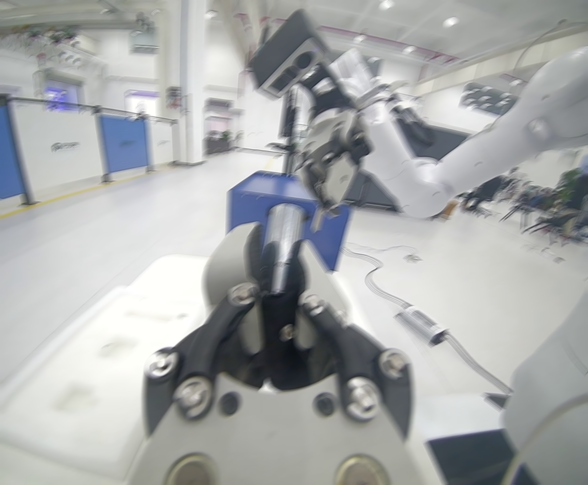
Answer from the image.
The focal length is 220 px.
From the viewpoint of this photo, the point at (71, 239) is 6 ft away.
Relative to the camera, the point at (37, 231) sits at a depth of 6 ft.
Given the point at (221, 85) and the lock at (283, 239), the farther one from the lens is the point at (221, 85).
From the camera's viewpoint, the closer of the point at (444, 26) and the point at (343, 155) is the point at (343, 155).
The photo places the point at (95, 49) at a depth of 15 ft.
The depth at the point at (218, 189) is 14 ft.
